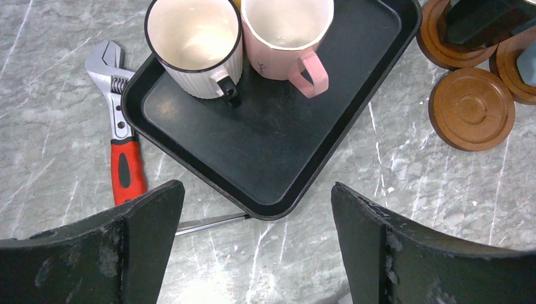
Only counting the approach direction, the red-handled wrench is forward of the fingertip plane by 19.2 cm.
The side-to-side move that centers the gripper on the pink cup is 2.2 cm right.
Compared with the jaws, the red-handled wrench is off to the left.
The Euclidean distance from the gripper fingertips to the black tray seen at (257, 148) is 19.1 cm.
